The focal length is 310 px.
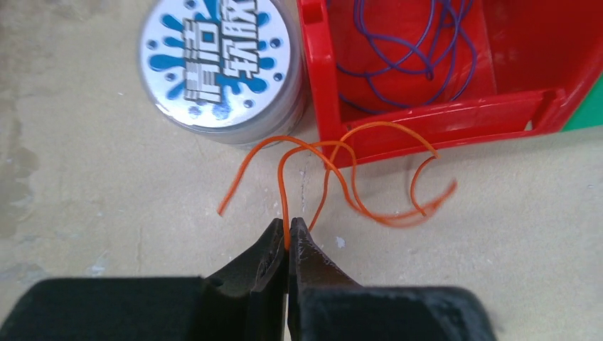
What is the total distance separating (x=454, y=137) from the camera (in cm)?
14.9

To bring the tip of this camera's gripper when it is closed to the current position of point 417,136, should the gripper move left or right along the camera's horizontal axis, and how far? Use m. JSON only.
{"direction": "right", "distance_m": 0.061}

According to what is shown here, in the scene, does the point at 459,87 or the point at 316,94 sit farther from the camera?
the point at 459,87

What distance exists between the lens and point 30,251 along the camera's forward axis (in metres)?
0.190

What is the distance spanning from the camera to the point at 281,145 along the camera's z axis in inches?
7.31

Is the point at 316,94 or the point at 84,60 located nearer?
the point at 316,94

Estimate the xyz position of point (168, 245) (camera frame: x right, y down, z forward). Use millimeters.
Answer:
(-85, 45, 188)

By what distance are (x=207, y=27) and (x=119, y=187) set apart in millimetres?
125

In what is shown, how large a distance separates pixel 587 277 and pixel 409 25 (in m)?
0.184

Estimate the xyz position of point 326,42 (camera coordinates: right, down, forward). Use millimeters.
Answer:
(7, -46, 107)

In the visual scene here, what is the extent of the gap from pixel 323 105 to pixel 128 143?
135 millimetres

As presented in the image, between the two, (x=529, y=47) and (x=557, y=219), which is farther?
(x=557, y=219)

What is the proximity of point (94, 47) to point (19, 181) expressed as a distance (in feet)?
0.317

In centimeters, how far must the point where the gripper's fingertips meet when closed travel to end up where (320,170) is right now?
4.9

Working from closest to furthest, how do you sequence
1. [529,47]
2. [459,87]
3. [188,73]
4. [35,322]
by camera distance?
[35,322]
[188,73]
[529,47]
[459,87]

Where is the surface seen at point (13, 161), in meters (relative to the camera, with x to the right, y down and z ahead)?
(-0.184, -0.007, 0.190)

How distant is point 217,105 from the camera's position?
0.117 m

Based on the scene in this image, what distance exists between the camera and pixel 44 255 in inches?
7.49

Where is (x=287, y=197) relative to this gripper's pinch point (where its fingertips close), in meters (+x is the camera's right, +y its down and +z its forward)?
(-0.003, -0.010, 0.038)

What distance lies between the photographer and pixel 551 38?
13.7 centimetres

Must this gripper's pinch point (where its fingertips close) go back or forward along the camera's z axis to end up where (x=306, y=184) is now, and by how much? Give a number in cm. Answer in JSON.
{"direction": "forward", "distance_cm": 3.8}

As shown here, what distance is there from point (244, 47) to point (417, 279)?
160mm

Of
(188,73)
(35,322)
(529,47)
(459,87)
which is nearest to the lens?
(35,322)

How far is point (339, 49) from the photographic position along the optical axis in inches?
7.14

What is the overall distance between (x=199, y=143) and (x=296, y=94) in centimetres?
8.6

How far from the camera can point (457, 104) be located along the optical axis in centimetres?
13.7

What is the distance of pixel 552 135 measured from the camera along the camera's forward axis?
0.181m
